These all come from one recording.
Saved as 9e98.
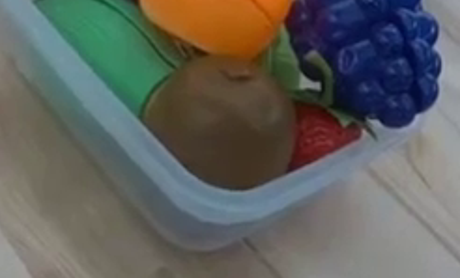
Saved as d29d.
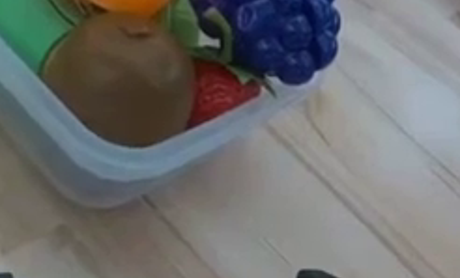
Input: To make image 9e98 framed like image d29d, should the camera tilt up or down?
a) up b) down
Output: b
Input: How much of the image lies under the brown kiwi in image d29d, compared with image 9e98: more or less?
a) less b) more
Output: b
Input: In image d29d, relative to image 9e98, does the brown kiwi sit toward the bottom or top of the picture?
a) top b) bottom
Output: a
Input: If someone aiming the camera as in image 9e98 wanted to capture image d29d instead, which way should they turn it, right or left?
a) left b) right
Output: b
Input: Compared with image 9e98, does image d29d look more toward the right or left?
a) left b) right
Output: b
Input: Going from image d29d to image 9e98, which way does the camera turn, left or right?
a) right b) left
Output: b
